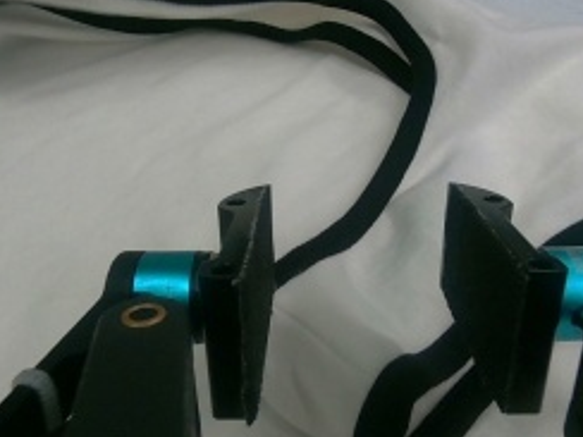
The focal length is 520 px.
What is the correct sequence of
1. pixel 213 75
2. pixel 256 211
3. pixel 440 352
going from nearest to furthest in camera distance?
pixel 256 211 → pixel 440 352 → pixel 213 75

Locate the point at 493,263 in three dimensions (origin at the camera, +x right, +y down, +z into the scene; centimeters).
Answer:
(3.2, 0.7, 8.2)

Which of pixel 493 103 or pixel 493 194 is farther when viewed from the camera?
pixel 493 103

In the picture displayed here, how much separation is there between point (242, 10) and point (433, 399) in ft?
0.626

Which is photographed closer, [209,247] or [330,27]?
[209,247]

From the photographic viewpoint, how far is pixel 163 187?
0.597ft

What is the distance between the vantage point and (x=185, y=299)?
0.264ft

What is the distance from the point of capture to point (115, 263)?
0.285 ft

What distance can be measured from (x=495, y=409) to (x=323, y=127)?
0.115 metres

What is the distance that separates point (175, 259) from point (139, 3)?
0.600 feet

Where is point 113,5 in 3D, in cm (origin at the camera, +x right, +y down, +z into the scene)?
(-7.7, -9.2, 22.9)

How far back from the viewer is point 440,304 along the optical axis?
142 mm

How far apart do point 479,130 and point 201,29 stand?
0.458 ft

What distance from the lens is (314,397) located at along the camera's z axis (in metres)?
0.128

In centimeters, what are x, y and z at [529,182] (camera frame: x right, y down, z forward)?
(7.9, -1.2, 17.0)

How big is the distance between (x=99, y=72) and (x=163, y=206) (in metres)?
0.096

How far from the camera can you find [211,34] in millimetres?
248

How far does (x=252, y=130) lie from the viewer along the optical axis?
0.651 feet

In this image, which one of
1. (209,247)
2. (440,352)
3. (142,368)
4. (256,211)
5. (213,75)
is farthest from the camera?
(213,75)

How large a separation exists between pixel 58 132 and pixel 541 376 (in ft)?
0.637

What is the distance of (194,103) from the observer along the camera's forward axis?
8.38 inches

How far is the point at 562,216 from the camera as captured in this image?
160 millimetres

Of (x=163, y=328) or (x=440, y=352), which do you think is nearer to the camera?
(x=163, y=328)
